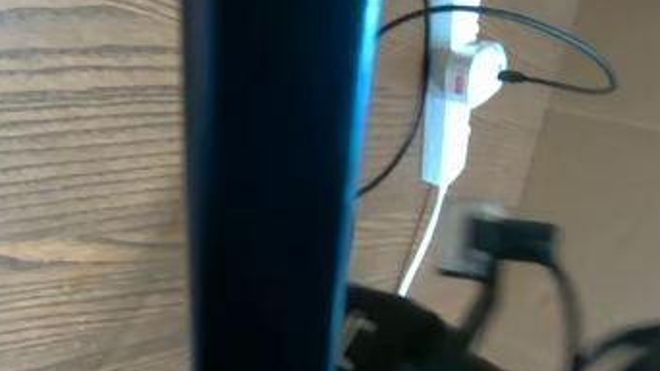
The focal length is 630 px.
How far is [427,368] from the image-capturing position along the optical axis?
300mm

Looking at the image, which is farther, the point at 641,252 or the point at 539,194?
the point at 539,194

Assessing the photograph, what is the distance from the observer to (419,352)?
0.990 ft

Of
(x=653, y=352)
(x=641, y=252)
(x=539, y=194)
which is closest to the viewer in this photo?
(x=653, y=352)

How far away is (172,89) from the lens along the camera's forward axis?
0.345 m

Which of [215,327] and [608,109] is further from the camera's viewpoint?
[608,109]

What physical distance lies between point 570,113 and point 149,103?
84.1 centimetres

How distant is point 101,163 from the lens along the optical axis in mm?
315

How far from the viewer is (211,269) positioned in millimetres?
52

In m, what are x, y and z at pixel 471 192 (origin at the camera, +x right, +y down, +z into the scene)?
(0.178, 0.009, 0.846)

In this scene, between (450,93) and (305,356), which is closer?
(305,356)

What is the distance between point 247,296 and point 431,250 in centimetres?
73.6

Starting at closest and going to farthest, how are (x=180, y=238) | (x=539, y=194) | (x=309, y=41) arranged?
(x=309, y=41)
(x=180, y=238)
(x=539, y=194)

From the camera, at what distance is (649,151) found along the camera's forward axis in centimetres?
98.0

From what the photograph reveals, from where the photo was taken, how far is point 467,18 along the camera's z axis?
60.5 cm

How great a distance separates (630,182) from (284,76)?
1.038m

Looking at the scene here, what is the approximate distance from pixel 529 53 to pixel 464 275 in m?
0.636

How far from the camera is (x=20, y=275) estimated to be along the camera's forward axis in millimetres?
289

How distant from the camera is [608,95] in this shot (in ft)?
3.306

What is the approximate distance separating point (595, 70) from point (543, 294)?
13.81 inches

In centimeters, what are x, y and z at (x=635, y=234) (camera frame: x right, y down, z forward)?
(43.5, 7.1, 98.6)

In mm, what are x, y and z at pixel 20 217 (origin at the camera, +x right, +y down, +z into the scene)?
(-148, 15, 281)

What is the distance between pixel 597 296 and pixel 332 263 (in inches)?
41.09
